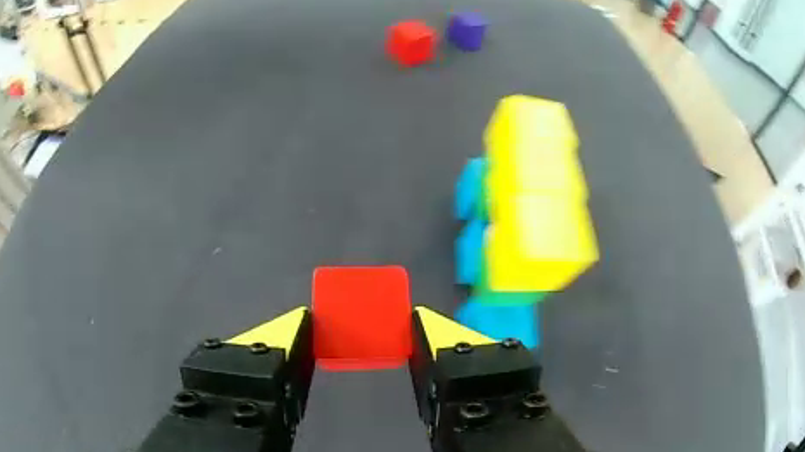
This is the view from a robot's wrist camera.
Query: How wide must the gripper open to fit around the red cube at 411,40? Answer in inches. Tell me briefly.
Result: The breadth of the red cube at 411,40 is about 1.8 inches.
Query: How far is the purple cube at 464,26 from where the picture was taken? Answer in inches. Tell me briefly.
Result: The distance from the camera to the purple cube at 464,26 is 13.6 inches.
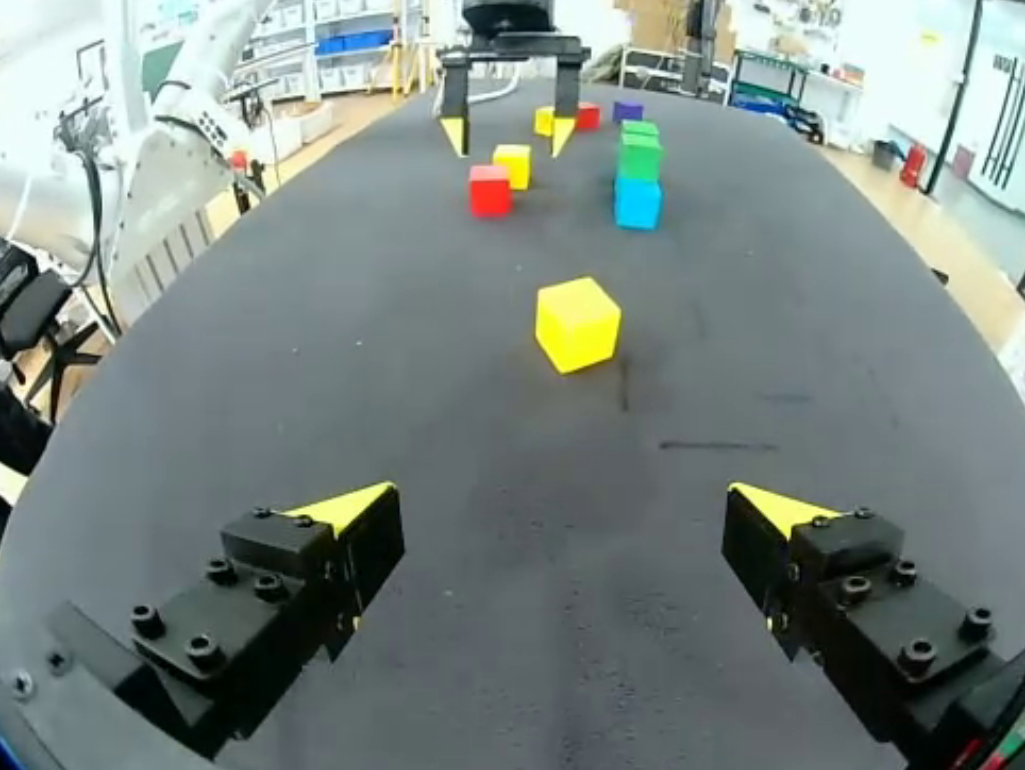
Query: How wide must the gripper open to fit around the yellow cube at 577,315? Answer in inches. Tell me briefly.
Result: The breadth of the yellow cube at 577,315 is about 1.7 inches.
Query: How far is the green cube at 639,156 from where the picture was taken? Answer in inches. Tell me briefly.
Result: The distance from the camera to the green cube at 639,156 is 12.5 inches.
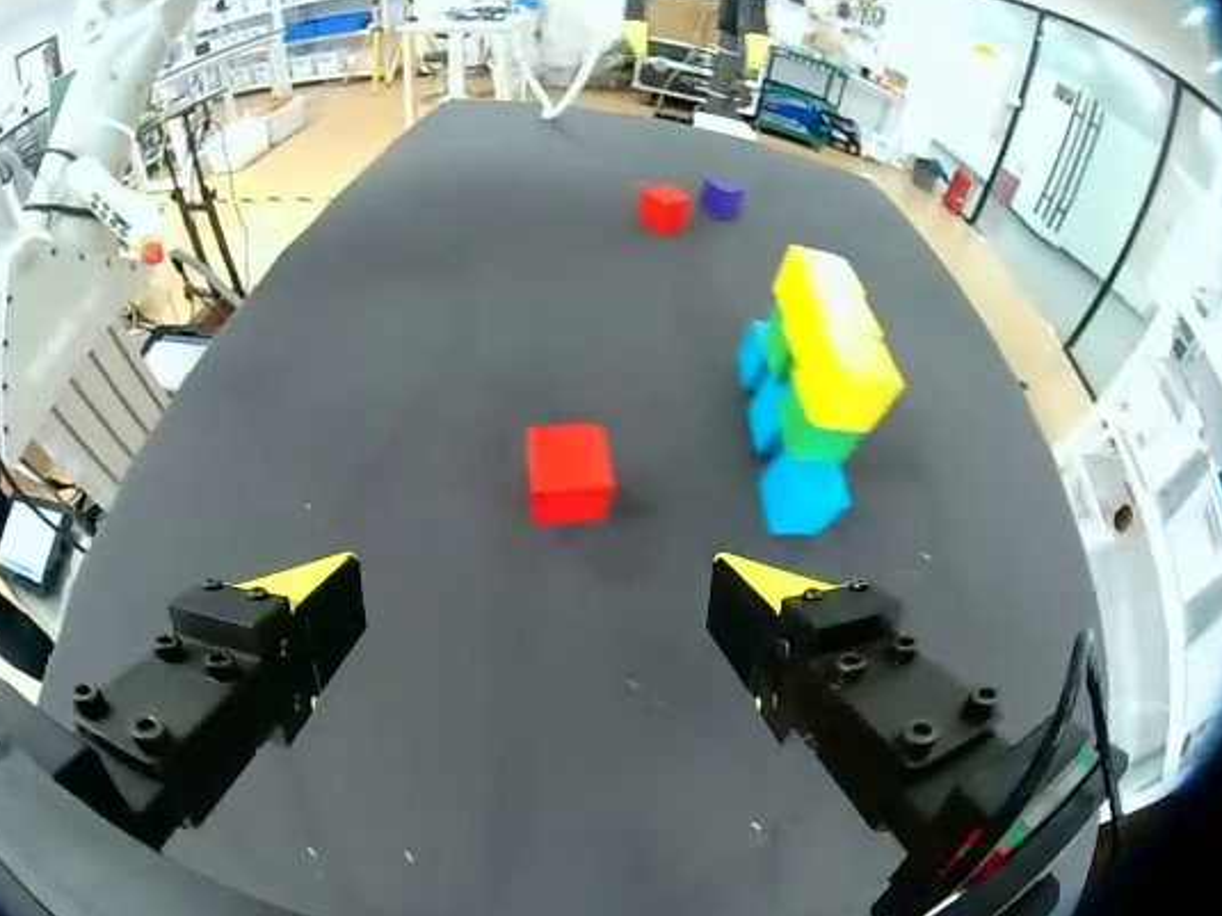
Query: How far is the blue cube at 805,494 from where the picture was taken? Answer in inches. Tell me briefly.
Result: The distance from the camera to the blue cube at 805,494 is 7.3 inches.
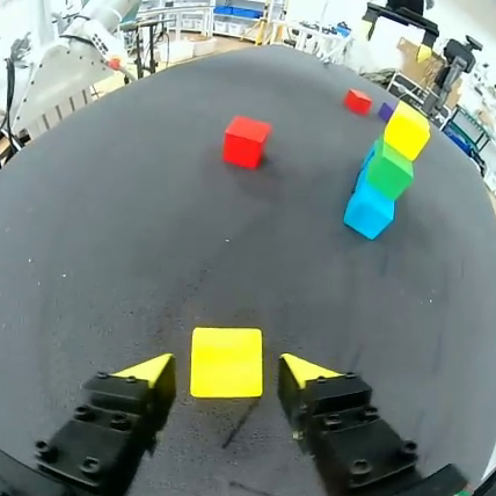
Query: How far is the blue cube at 371,211 from where the picture was taken? Answer in inches. Tell me briefly.
Result: The distance from the camera to the blue cube at 371,211 is 6.2 inches.
